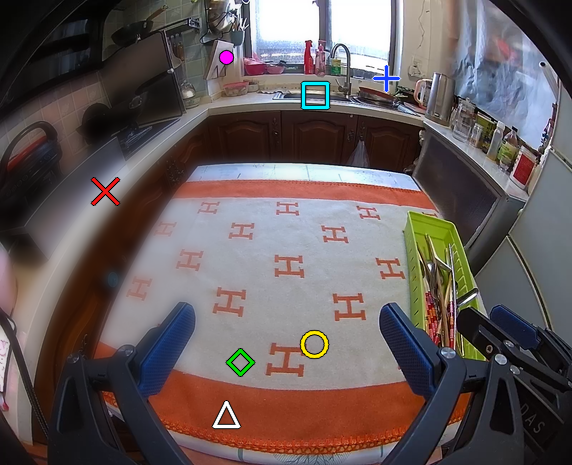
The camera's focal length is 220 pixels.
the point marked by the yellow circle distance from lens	26.3 cm
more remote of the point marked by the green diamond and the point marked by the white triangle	the point marked by the green diamond
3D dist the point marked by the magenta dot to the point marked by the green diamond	142.6 cm
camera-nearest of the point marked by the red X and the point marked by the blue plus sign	the point marked by the red X
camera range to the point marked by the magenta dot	91.1 cm
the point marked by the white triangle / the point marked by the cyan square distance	139.9 cm
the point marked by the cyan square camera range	107.0 cm
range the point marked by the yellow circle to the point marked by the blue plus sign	173.7 cm
